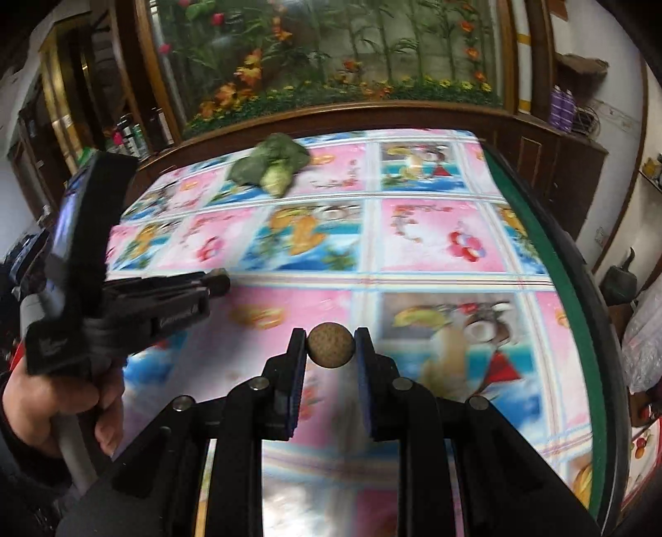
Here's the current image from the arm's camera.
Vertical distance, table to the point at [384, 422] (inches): 3.0
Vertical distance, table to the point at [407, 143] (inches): 1.1
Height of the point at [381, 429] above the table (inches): 3.0
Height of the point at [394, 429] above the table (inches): 2.9
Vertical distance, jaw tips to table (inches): 1.5
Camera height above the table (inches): 6.1
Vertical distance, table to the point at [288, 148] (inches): 2.1
